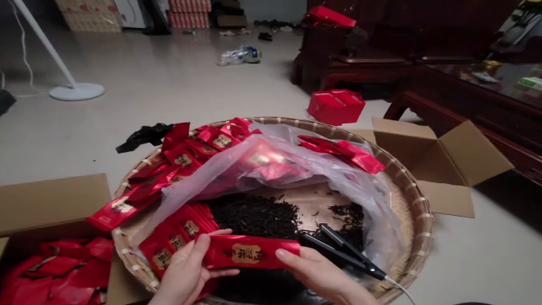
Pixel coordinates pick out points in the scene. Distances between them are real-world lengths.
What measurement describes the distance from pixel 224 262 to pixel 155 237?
20.3 centimetres

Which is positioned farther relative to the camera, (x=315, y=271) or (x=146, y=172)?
(x=146, y=172)

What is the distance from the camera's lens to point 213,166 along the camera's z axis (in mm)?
434

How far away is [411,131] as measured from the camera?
1186 mm

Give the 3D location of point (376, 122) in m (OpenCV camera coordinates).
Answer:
(0.511, -0.192, 1.222)

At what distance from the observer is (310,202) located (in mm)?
568

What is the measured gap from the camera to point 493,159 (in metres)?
0.853

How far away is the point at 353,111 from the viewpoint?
5.597 ft

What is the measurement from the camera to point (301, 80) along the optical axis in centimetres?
219.8

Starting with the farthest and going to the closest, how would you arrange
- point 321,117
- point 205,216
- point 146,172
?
point 321,117
point 146,172
point 205,216

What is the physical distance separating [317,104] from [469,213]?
120.6 cm

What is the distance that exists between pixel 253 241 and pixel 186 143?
401mm

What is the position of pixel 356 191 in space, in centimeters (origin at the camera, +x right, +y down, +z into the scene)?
(16.6, 10.2, 47.6)

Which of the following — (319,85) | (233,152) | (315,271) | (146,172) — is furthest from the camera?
(319,85)

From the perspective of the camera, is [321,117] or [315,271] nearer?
[315,271]

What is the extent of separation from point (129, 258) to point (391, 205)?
567 mm

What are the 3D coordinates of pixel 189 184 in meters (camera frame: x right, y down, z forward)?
(-0.149, 0.078, 0.444)

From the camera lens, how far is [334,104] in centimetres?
162.5

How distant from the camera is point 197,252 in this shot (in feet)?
1.059

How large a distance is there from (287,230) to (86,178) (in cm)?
53.8

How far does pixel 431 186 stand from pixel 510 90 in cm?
259.0

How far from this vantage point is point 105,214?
18.57 inches
